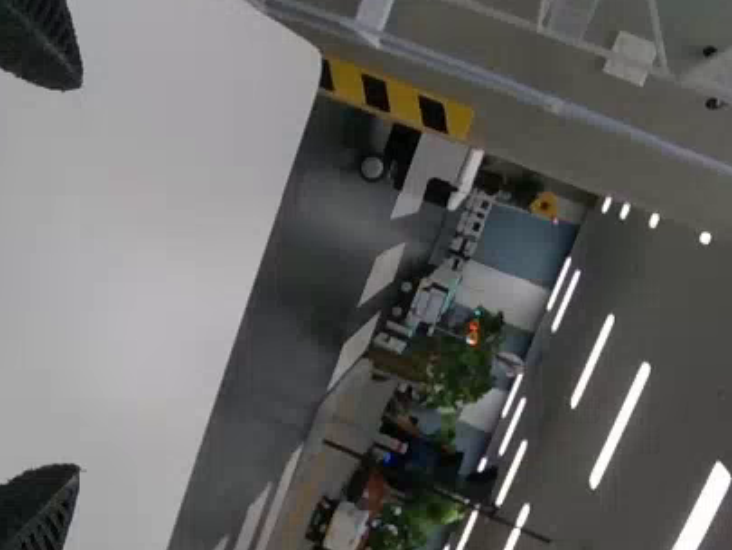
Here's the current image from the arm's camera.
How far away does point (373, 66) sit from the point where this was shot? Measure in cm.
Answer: 216.1 cm
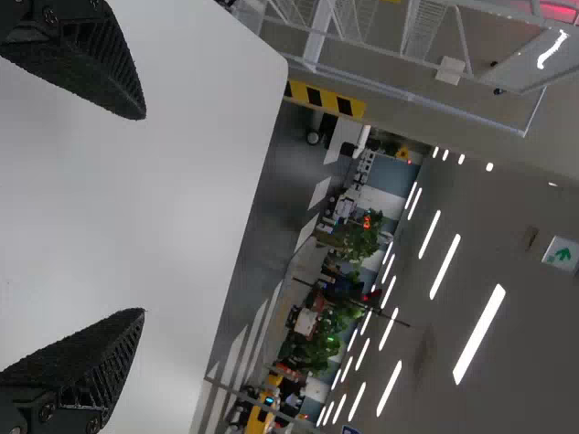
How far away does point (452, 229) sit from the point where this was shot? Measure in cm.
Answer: 689.5 cm
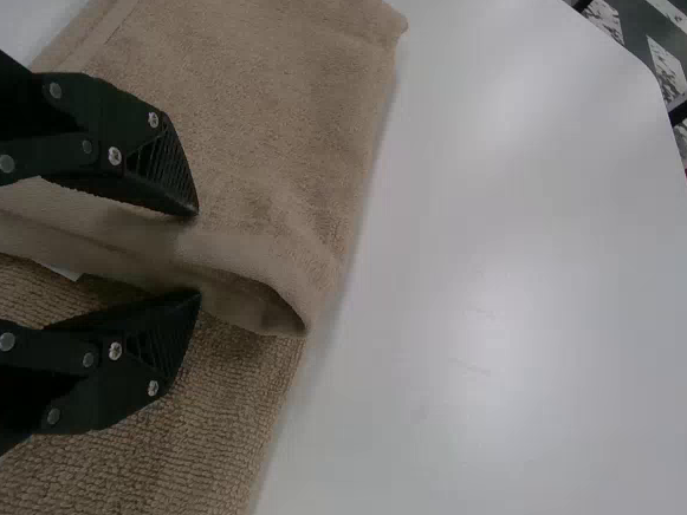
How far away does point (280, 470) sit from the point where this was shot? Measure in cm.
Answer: 19.9 cm
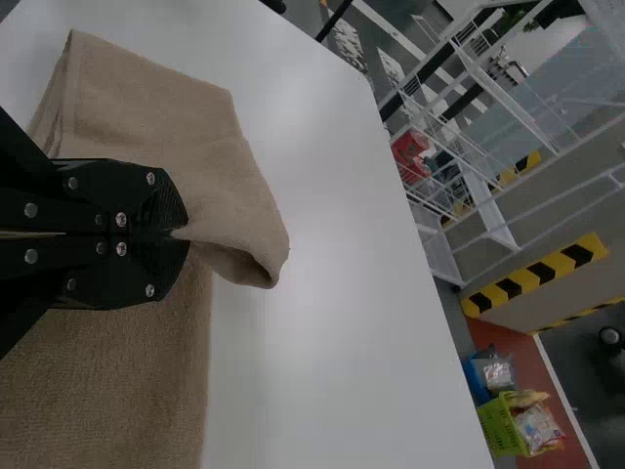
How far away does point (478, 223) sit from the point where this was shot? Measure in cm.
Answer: 232.6 cm
